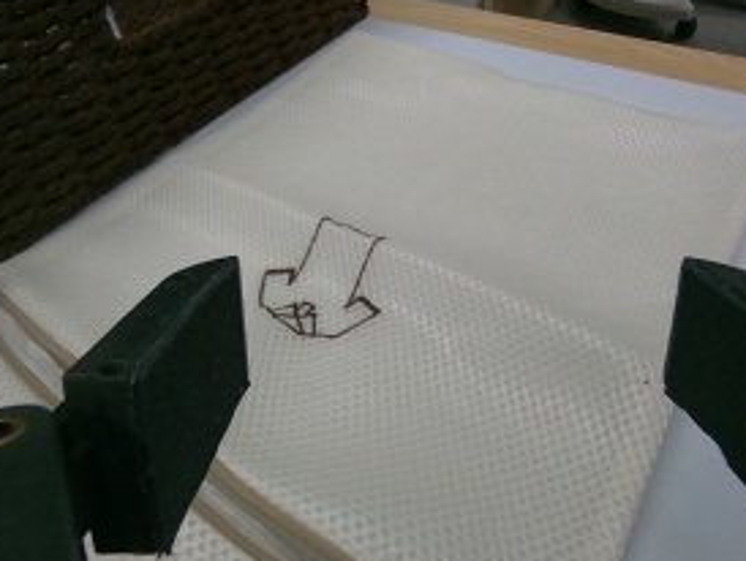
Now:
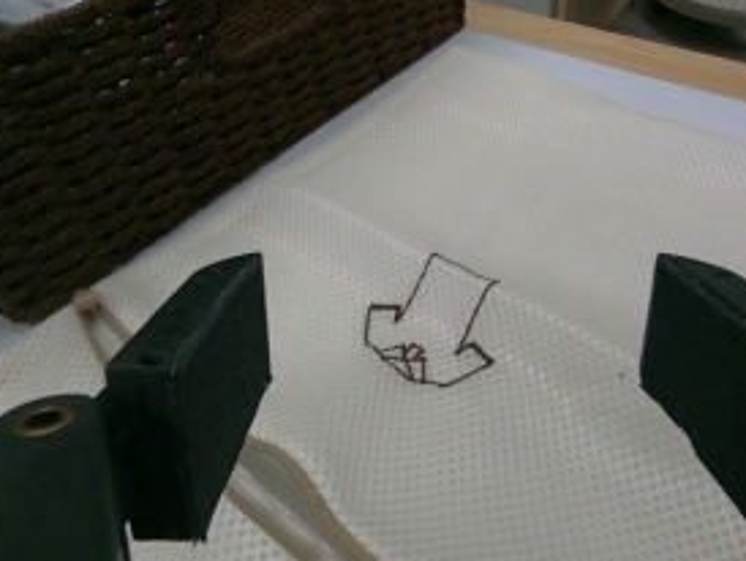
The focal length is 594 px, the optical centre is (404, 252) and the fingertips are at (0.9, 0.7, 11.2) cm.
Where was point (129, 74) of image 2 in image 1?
[9, 58]
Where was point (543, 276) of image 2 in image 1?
[430, 232]
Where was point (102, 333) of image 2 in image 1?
out of view
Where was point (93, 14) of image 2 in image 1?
out of view
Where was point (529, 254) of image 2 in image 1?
[418, 213]
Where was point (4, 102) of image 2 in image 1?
out of view
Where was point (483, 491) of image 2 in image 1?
[366, 427]
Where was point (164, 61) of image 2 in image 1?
[48, 45]
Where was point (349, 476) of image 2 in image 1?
[238, 423]
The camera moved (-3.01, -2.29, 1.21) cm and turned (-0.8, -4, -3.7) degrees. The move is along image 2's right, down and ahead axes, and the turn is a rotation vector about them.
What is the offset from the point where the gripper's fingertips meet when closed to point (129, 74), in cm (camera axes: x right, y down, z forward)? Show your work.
Match in image 1: (9, 58)
Lens distortion: small
Without the rotation = (9, 58) rotated by (0.8, 4, 3.7) degrees = (77, 34)
Disparity in x = 77 − 129 = -52 px
Pixels from centre = 77 − 404 = -327 px
Depth = (focal length × move right − pixels from centre × move ahead) ÷ disparity = (594 × (-3.01) − (-327) × 1.21) ÷ (-52) = (-1787.94 − (-395.67)) ÷ (-52) = -1392.27 ÷ (-52) = 26.8 cm
Right of the camera ≈ -12.5 cm
Down from the camera ≈ -8.1 cm
From the fingertips = (right, down, depth) − fingertips = (-12.5, -8.1, 26.8) − (0.9, 0.7, 11.2) = (-13.4, -8.8, 15.6) cm
Between the fingers? no
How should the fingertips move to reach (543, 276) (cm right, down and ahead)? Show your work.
Match in image 1: (430, 232)
Lens distortion: small
Without the rotation = (430, 232) rotated by (0.8, 4, 3.7) degrees = (473, 227)
Disparity in x = 473 − 543 = -70 px
Pixels from centre = 473 − 404 = 69 px
Depth = (focal length × move right − pixels from centre × move ahead) ÷ disparity = (594 × (-3.01) − 69 × 1.21) ÷ (-70) = (-1787.94 − 83.49) ÷ (-70) = -1871.43 ÷ (-70) = 26.7 cm
Right of the camera = (x − centre x) × depth ÷ focal length = (543 − 404) × 26.7 ÷ 594 = 6.2 cm
Down from the camera = (y − centre y) × depth ÷ focal length = (276 − 252) × 26.7 ÷ 594 = 1.1 cm
From the fingertips = (right, down, depth) − fingertips = (6.2, 1.1, 26.7) − (0.9, 0.7, 11.2) = (5.3, 0.4, 15.5) cm
Between the fingers? no
